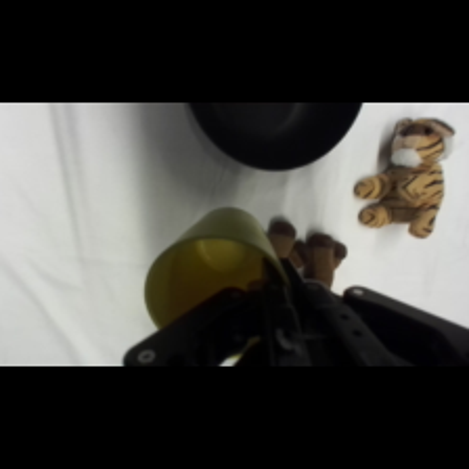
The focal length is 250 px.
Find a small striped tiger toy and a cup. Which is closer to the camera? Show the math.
Small striped tiger toy: pixel (407, 179), depth ~ 28.2 cm
Cup: pixel (204, 275), depth ~ 19.5 cm
Depths: 19.5 < 28.2
Answer: cup
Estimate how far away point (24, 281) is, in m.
0.29
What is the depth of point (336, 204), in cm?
33.8
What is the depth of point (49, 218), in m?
0.28
